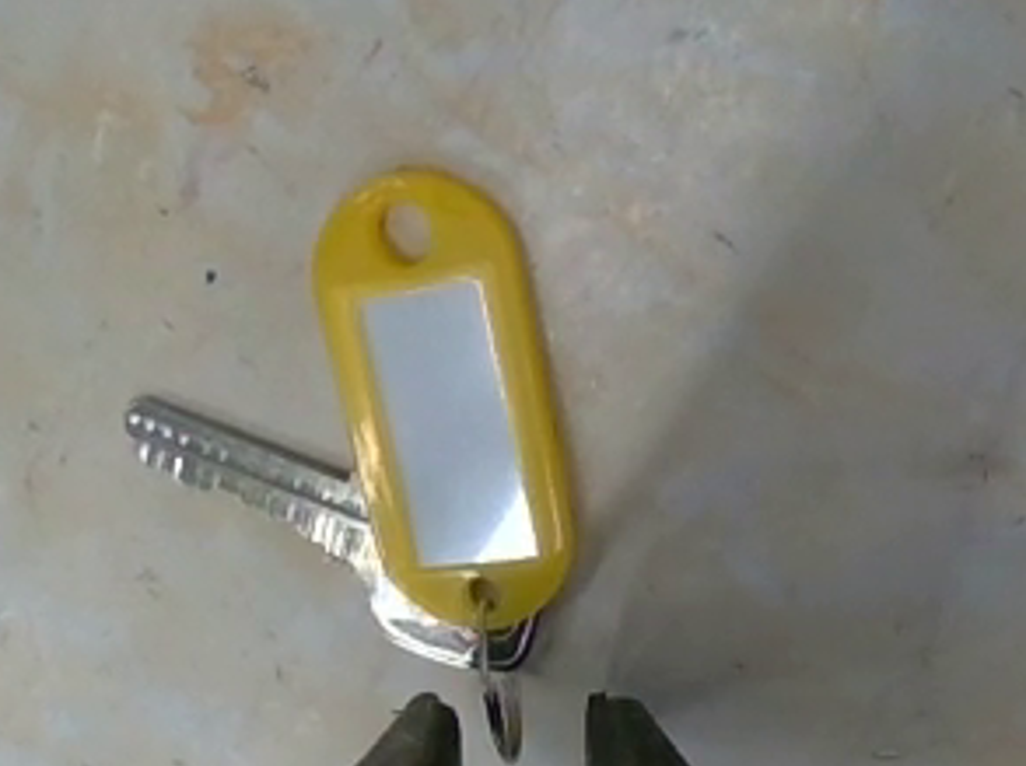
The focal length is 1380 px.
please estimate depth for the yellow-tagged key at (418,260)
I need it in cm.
13.9 cm
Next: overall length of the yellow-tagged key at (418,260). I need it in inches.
1.9 in
